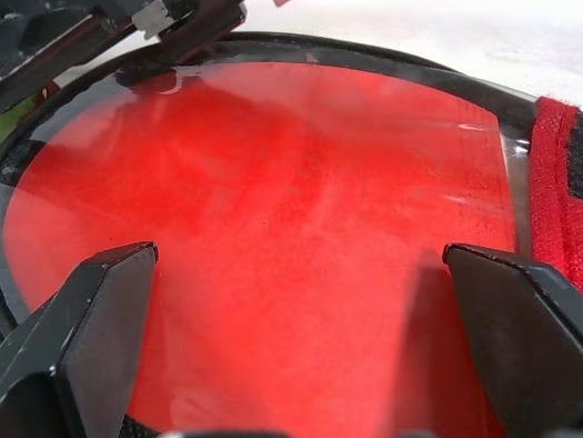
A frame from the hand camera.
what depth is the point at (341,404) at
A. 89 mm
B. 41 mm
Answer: A.
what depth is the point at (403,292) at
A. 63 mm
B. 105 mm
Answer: B.
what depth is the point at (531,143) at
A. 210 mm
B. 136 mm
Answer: B.
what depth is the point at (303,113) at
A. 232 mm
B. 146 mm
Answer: B.
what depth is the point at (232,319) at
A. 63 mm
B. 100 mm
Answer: B.
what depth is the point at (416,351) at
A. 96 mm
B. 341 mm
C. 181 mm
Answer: A.
